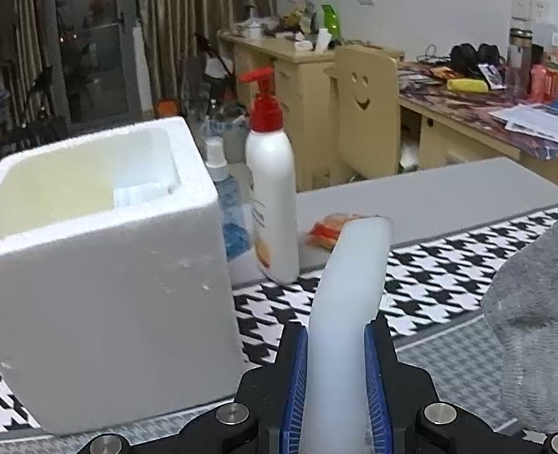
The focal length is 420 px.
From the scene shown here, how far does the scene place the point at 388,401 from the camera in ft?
0.276

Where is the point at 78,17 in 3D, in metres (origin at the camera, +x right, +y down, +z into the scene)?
(-1.867, -1.849, 3.121)

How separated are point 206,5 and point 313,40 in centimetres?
183.3

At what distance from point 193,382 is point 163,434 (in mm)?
48

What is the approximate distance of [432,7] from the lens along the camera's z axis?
1.589 metres

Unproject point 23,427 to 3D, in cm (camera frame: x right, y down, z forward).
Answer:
(-21.3, 15.8, 26.4)

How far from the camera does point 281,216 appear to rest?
370 millimetres

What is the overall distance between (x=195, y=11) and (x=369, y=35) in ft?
6.208

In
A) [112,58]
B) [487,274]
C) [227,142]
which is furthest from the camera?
[112,58]

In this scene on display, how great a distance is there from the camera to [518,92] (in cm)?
108.2

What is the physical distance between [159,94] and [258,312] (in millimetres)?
3543

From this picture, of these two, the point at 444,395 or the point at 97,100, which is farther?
the point at 97,100

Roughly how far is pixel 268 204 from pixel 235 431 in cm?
29.5

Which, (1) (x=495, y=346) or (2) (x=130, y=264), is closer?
(2) (x=130, y=264)

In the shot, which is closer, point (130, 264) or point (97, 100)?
point (130, 264)

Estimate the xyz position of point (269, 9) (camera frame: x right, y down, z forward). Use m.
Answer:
(-0.137, -1.956, 3.434)

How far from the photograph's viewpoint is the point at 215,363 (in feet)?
0.893

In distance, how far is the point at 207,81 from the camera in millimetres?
3064

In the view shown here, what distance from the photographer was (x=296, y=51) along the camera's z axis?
1925mm

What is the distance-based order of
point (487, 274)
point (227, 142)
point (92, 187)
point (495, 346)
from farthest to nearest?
point (227, 142) > point (487, 274) > point (92, 187) > point (495, 346)

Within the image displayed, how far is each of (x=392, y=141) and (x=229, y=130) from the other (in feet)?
5.094

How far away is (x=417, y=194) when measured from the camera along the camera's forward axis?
1.809ft

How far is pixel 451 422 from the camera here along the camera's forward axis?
73mm
